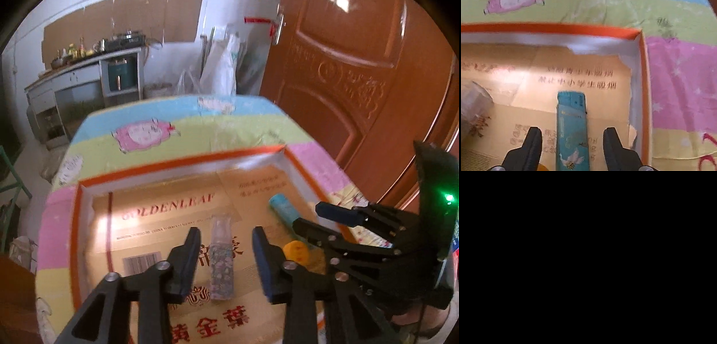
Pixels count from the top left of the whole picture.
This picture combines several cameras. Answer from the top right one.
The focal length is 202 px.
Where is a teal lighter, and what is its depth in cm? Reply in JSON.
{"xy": [573, 144], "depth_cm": 13.4}
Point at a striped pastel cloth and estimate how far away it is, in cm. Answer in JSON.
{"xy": [692, 85], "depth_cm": 17.9}
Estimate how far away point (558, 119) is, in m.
0.15
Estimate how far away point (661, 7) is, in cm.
28.2
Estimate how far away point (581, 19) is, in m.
0.26
